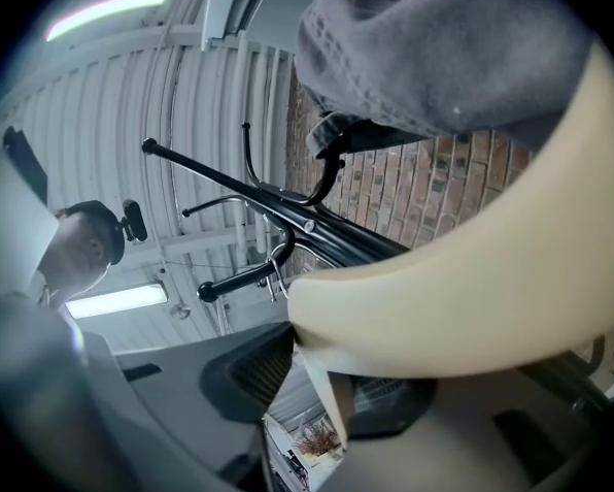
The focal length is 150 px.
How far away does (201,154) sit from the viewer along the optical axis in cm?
118.7

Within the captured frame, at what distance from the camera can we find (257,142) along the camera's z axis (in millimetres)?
1050

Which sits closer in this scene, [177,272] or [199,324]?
[177,272]

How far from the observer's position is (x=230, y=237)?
143.7 cm

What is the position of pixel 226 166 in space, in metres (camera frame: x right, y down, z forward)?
(-0.802, -0.781, 1.353)

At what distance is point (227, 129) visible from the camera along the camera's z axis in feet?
3.957

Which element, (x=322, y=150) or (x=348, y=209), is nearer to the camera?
(x=322, y=150)

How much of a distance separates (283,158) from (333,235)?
1389 millimetres

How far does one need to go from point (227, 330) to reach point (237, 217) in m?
0.898

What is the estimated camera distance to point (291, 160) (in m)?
1.189

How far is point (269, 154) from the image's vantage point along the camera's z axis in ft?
3.649

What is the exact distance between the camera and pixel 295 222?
159 millimetres

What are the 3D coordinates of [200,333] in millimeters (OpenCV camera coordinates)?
(-1518, 1231, 1796)

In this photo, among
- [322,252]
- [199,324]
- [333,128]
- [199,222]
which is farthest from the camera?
[199,324]

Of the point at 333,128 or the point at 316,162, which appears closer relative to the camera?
the point at 333,128

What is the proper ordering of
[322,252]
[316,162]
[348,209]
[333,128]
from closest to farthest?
[333,128] < [322,252] < [348,209] < [316,162]

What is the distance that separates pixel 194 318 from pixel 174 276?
0.655 metres

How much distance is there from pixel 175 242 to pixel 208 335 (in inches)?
59.70

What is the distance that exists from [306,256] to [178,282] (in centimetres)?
149.2

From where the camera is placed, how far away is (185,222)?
1.341 meters

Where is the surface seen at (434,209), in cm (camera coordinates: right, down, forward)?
(42.7, -12.3, 42.7)

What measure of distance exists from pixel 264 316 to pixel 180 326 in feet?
5.622

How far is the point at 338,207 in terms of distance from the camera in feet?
2.727
